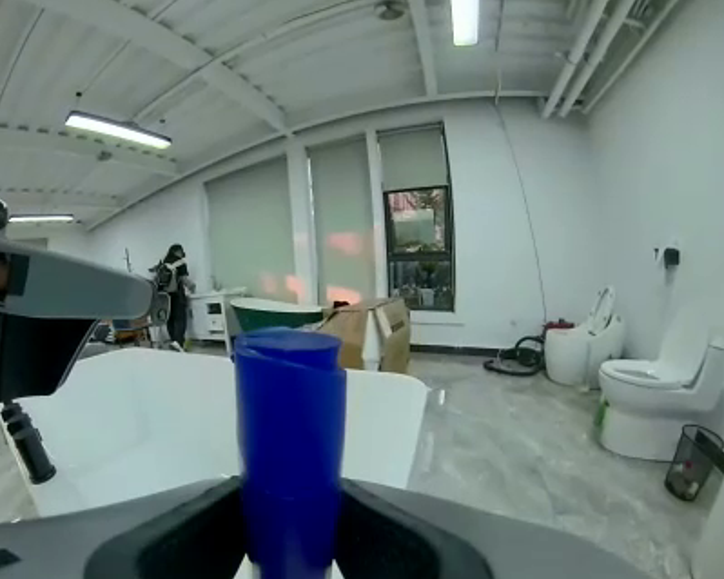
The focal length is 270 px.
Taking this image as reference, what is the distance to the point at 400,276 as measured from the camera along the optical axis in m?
3.30

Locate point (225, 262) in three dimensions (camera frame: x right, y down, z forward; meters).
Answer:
(-1.993, -0.466, 3.792)

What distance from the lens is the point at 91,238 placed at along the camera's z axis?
413.9cm

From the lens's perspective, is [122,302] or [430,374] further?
[430,374]

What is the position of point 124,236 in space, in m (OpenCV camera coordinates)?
(-4.498, -1.266, 4.155)

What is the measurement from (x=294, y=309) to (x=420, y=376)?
144.0 centimetres

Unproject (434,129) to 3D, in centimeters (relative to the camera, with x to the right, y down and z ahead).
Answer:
(86.9, -182.0, 308.8)

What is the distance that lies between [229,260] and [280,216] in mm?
1043

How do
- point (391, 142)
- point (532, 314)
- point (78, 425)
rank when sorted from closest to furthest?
point (78, 425)
point (532, 314)
point (391, 142)

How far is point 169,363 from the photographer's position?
0.94 m

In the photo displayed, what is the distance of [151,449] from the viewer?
86.0 cm

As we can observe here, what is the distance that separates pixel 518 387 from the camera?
2029mm

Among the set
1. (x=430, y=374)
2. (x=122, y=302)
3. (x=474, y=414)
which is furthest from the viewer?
(x=430, y=374)

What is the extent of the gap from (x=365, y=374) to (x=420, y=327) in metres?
2.50

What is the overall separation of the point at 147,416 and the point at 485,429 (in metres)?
1.83

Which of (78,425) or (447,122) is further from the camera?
(447,122)

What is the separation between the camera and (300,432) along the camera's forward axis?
57 millimetres

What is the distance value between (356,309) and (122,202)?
5.16 metres

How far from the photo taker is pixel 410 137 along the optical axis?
315.7cm

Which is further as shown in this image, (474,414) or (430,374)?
(430,374)

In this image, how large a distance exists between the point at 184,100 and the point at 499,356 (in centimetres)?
417.5

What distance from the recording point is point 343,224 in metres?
3.38

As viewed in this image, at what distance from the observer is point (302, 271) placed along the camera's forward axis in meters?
3.41
